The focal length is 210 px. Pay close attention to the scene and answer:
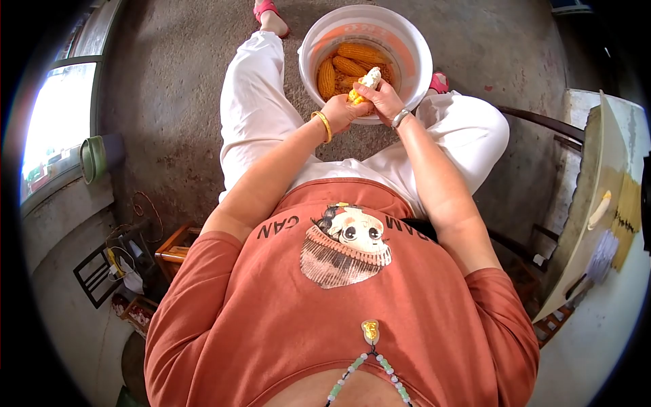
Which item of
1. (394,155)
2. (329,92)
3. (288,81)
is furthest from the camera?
(288,81)

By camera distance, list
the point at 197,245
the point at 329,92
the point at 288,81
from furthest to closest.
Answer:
1. the point at 288,81
2. the point at 329,92
3. the point at 197,245

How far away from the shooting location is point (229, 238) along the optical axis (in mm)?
245

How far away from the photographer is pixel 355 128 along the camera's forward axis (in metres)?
0.760

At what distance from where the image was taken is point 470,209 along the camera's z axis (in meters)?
0.293

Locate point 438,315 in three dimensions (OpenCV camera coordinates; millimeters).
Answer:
(87, 96, 151)

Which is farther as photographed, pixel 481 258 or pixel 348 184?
pixel 348 184

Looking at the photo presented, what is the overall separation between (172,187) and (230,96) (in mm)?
808

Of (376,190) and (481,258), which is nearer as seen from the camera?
(481,258)

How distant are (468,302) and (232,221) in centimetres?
31.3

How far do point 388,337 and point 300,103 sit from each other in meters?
0.784

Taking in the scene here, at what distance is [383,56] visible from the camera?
0.540m

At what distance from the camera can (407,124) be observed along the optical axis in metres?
0.350

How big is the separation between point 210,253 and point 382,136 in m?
0.726

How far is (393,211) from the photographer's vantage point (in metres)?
0.321

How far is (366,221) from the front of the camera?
235 mm

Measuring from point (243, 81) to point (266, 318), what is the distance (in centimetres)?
41.7

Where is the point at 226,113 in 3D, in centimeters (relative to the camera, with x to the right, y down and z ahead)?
(-23.8, -19.5, 36.0)

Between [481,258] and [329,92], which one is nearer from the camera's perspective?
[481,258]

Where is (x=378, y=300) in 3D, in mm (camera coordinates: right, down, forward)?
(34, 83, 168)

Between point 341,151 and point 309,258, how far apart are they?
2.186ft

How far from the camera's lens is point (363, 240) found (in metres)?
0.220

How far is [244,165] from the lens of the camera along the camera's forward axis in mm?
380
